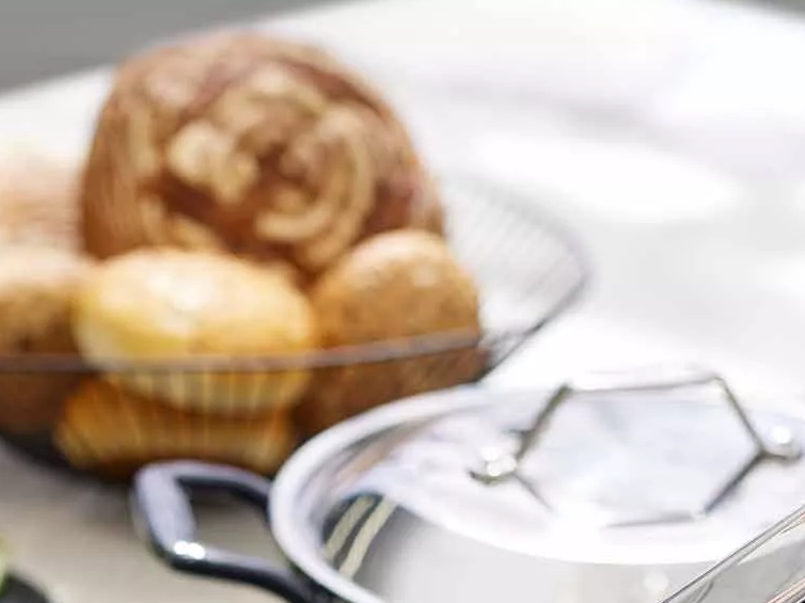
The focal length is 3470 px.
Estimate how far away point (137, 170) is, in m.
1.550
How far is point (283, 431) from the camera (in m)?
1.533
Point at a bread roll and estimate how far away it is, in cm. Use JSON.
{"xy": [251, 156], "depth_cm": 154.2}
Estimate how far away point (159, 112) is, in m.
1.549
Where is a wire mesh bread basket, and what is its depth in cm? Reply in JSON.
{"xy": [232, 386], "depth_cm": 149.7}
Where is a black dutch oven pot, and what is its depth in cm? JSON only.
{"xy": [588, 553], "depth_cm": 122.0}
